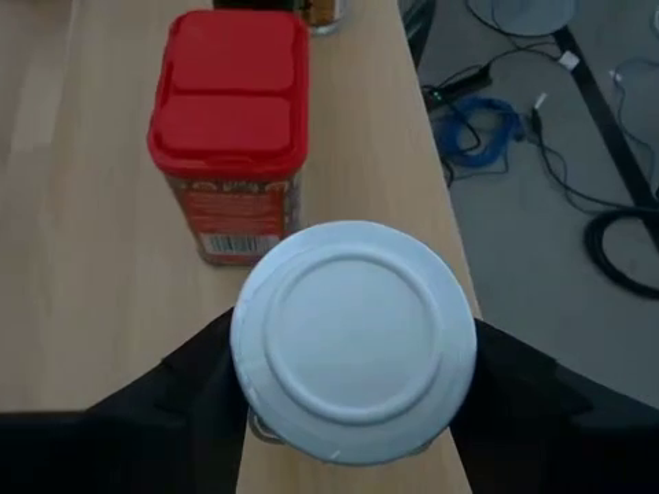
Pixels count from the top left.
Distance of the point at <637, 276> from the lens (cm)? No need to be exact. It's about 124 cm away.
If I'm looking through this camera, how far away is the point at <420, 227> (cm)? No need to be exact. Looks like 21 cm.
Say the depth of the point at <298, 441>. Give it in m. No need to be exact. Roughly 0.08 m from the viewpoint.
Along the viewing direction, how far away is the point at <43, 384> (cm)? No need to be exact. Roughly 17 cm.
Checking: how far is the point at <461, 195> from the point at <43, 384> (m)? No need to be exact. They're about 1.25 m apart.
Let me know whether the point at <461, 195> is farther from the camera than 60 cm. Yes.
